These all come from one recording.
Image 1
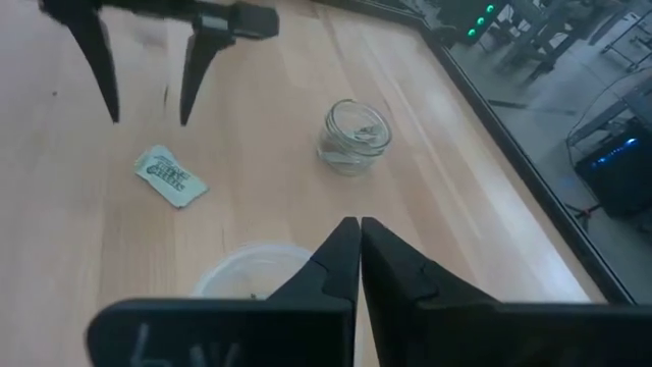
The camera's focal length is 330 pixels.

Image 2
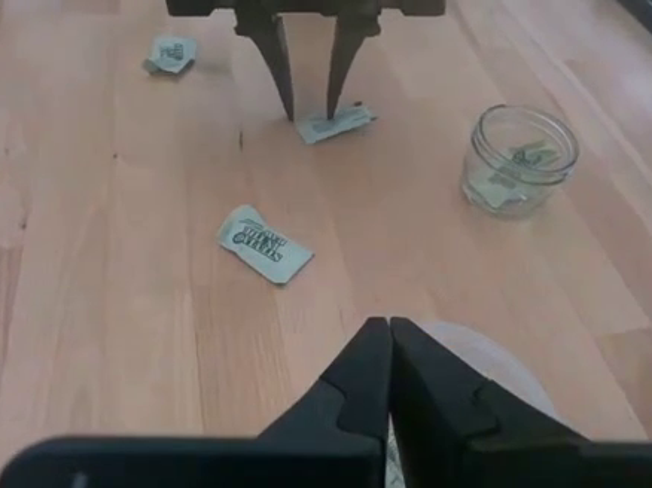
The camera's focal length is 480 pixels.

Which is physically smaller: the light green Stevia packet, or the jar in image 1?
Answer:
The light green Stevia packet
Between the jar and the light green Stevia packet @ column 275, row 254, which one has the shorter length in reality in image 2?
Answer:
The light green Stevia packet
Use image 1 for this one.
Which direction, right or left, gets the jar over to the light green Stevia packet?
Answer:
Left
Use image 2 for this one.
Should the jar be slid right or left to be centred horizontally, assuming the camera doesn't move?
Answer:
Left
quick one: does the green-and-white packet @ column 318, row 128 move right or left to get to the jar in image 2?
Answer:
Right
